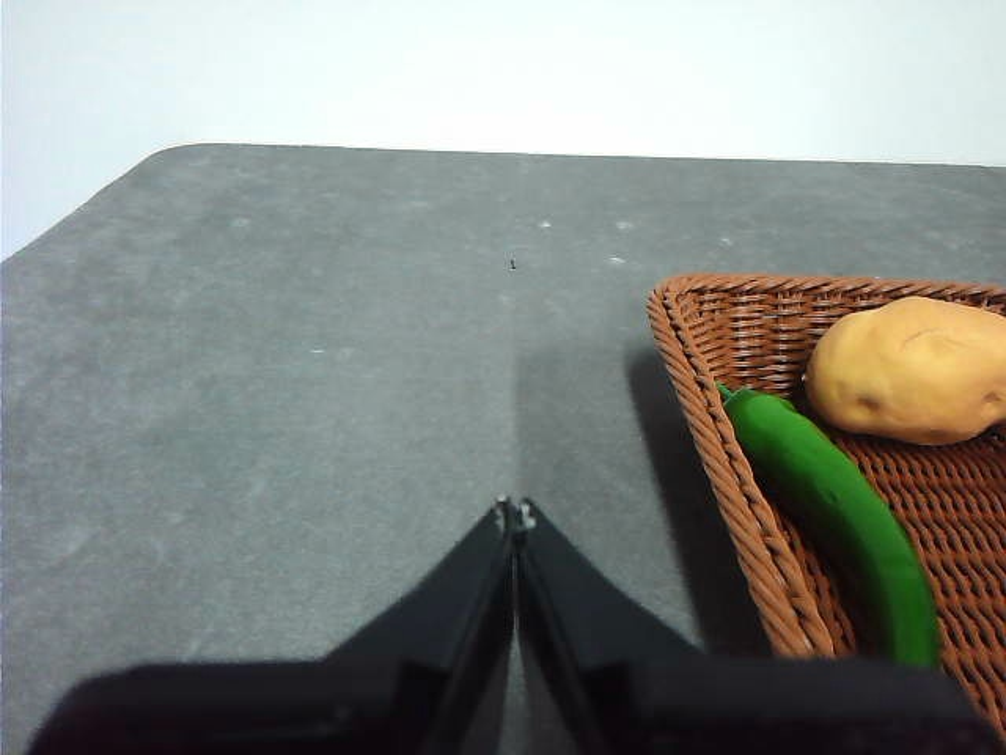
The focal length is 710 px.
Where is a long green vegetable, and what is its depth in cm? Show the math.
Location: (833, 504)
Opposite edges: (809, 538), (878, 494)
Apparent size = √((878 − 809)² + (538 − 494)²) = 82 px
Actual size ≈ 3.0 cm
Distance = focal length × actual size ÷ apparent size = 710 × 3.0 ÷ 82 = 26.0 cm
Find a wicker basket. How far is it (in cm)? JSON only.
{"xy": [708, 379], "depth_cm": 27.6}
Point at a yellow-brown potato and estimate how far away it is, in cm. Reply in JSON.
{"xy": [912, 370], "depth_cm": 29.6}
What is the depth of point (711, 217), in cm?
60.2
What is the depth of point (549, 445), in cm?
34.0
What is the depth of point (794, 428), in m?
0.285
